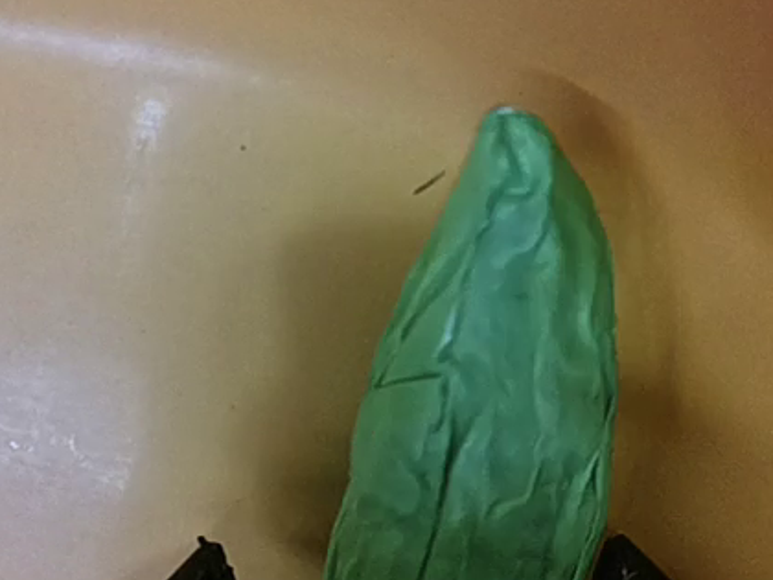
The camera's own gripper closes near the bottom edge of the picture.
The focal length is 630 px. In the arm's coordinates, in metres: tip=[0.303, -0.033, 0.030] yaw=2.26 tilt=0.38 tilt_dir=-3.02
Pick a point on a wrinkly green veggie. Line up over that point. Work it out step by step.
Wrinkly green veggie: pixel (472, 512)
Going straight down, the gripper lands at: (412, 570)
Gap right in the picture ≈ 0.004 m
Gap up in the picture ≈ 0.022 m
Picture right, in the arm's axes = (cos(yaw), sin(yaw)) = (cos(2.26), sin(2.26)) = (-0.636, 0.772)
Picture up, in the arm's axes = (-sin(yaw), cos(yaw)) = (-0.772, -0.636)
Move = gap right × picture right + gap up × picture up = 0.004 × (-0.636, 0.772) + 0.022 × (-0.772, -0.636) = (-0.020, -0.011) m
New position = tip + move = (0.303, -0.033) + (-0.020, -0.011) = (0.283, -0.044) m
Distance to move = √((-0.020)² + (-0.011)²) = 0.023 m
Lined up already (within 0.02 m)? 0.023 ≥ 0.02, so no
